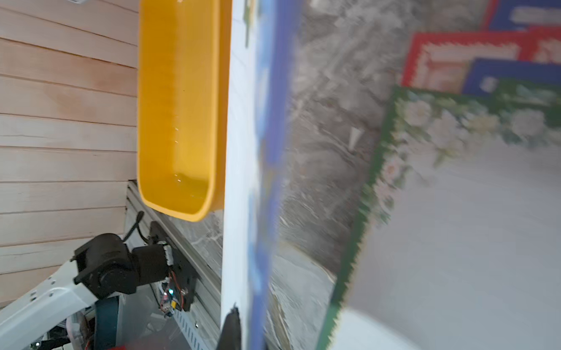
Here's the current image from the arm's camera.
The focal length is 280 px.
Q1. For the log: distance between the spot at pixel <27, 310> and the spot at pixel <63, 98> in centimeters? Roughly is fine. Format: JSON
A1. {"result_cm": 41}

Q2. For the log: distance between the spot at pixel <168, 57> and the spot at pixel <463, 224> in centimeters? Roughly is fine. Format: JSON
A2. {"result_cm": 44}

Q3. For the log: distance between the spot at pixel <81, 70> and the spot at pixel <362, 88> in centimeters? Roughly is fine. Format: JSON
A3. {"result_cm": 61}

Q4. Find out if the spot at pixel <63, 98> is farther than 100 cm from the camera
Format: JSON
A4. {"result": false}

